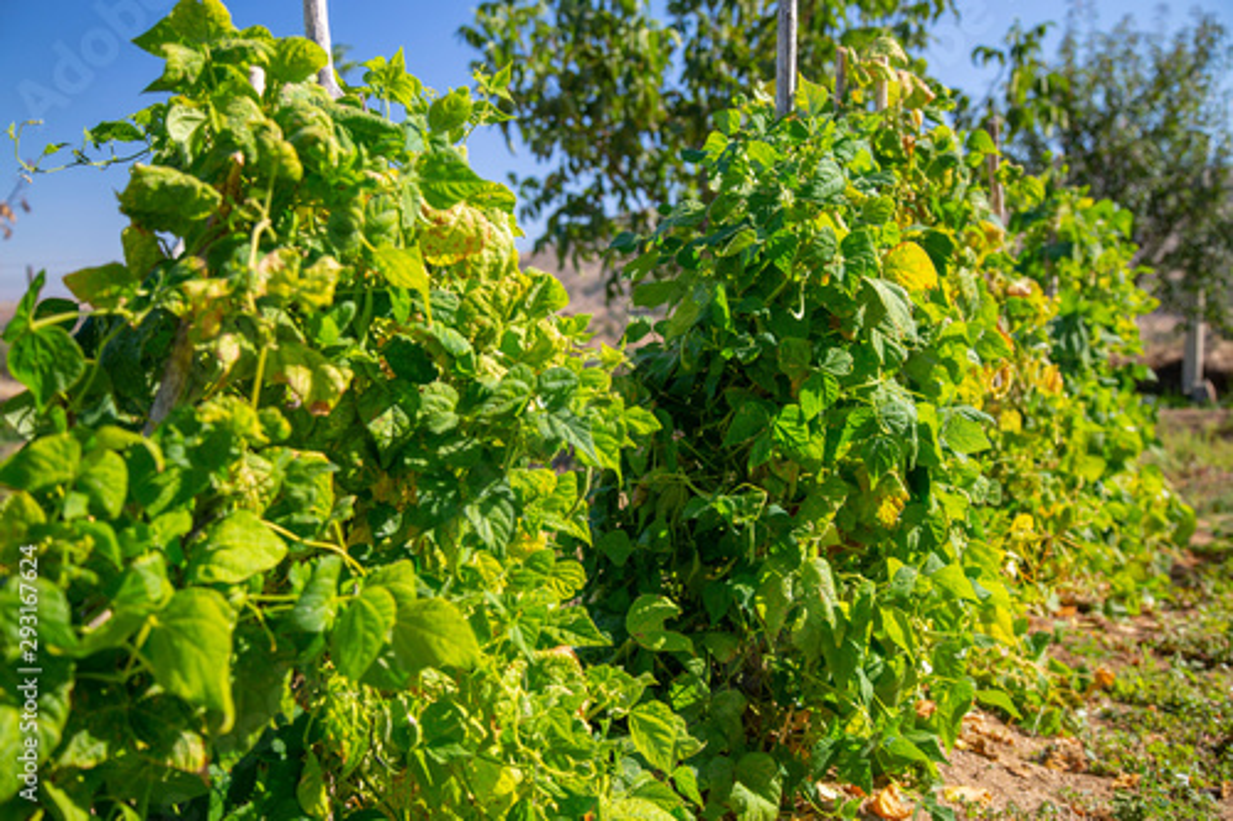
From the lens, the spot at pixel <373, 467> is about 1.097m away.
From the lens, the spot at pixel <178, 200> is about 0.965m away.
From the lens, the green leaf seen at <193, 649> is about 0.886m away.
